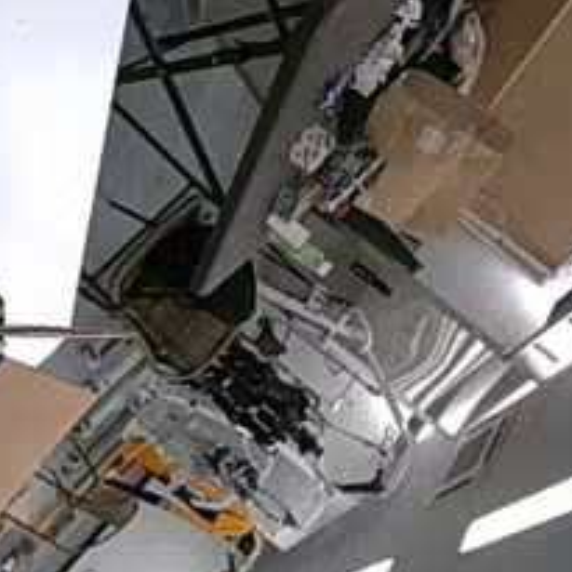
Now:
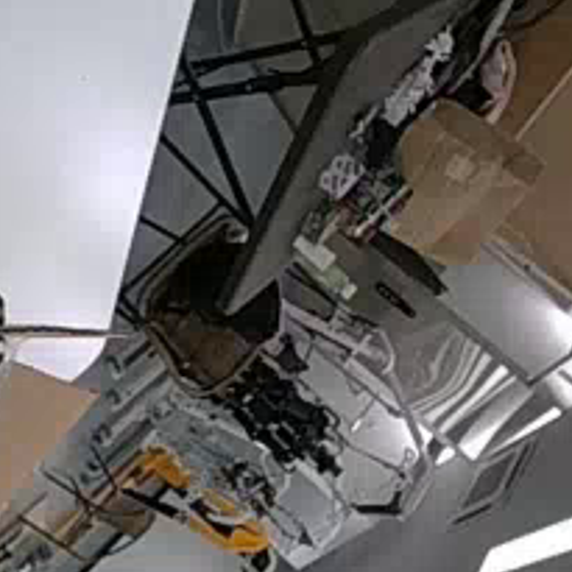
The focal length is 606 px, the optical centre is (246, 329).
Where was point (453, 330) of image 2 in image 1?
[430, 307]
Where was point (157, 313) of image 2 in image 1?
[131, 299]
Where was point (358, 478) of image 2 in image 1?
[340, 458]
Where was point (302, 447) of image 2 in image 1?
[283, 430]
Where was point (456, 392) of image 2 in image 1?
[434, 368]
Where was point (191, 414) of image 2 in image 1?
[171, 401]
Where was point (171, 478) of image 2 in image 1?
[153, 466]
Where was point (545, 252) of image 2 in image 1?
[518, 226]
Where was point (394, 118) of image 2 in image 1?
[365, 88]
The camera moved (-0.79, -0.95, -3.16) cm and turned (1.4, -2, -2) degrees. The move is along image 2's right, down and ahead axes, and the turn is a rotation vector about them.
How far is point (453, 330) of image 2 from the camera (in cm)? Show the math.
In image 1: (430, 307)
Lens distortion: small
With the camera's turn undone = (430, 307) rotated by (-1.4, 2, 2) degrees = (454, 329)
Shift in x = 454 - 453 = 1 px, too small to triangulate
Depth by eye ≈ 465.3 cm
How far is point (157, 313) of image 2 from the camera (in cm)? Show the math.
In image 1: (131, 299)
Lens distortion: small
With the camera's turn undone = (131, 299) rotated by (-1.4, 2, 2) degrees = (154, 310)
Shift in x = 154 - 157 = -3 px, too small to triangulate
Depth by eye ≈ 212.6 cm
